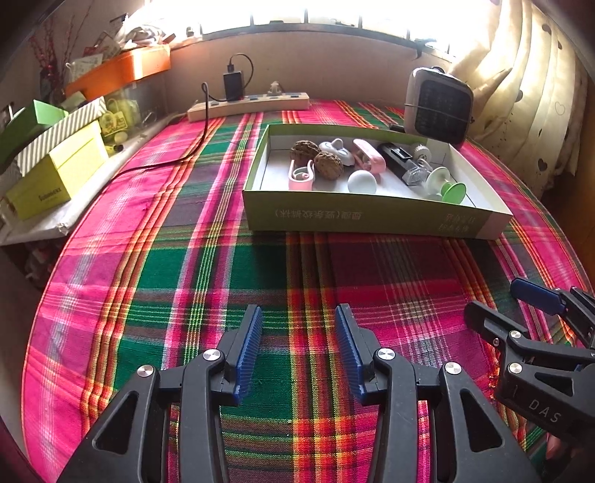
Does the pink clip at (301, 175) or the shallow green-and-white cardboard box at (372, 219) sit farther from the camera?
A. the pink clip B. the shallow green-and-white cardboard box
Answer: A
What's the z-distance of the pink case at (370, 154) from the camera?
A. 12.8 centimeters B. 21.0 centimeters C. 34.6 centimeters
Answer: B
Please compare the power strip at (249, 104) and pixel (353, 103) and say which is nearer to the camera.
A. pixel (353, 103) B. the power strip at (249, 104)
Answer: B
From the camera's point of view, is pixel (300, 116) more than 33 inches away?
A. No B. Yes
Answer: A
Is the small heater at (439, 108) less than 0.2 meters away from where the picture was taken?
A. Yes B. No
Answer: B
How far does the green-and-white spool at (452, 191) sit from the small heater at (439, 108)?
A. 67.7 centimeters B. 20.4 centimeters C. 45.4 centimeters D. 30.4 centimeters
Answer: B
